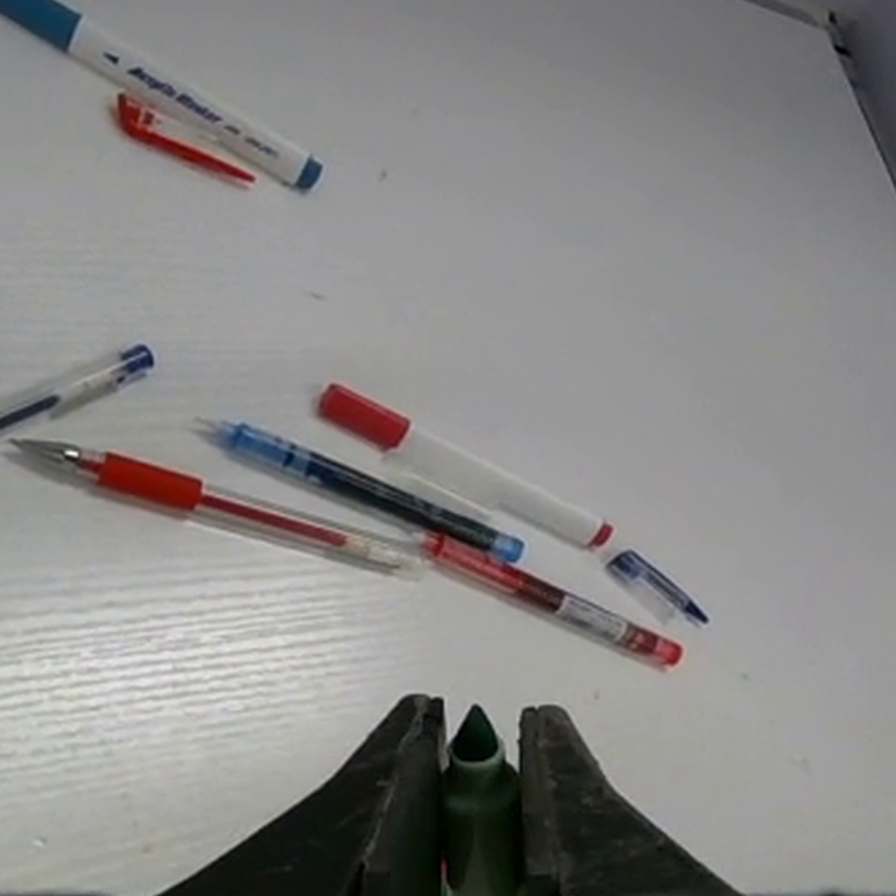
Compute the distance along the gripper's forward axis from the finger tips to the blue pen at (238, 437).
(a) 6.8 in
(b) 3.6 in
a
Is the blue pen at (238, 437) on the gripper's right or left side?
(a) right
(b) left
b
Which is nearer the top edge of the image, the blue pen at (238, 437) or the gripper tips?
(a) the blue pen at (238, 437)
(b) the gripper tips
a
